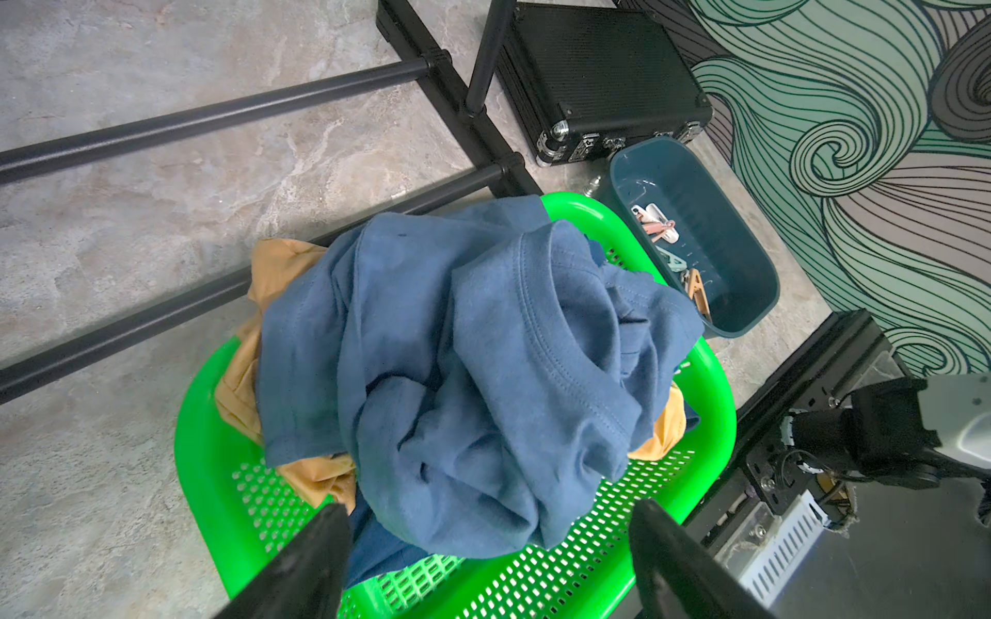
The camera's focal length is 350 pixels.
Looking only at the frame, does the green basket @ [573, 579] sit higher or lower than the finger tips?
The green basket @ [573, 579] is lower in the frame.
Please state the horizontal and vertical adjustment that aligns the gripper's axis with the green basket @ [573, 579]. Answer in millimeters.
The gripper should go 61 mm to the right and 184 mm down.
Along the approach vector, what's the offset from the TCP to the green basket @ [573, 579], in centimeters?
8 cm in the pointing direction.
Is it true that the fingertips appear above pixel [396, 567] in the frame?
Yes.
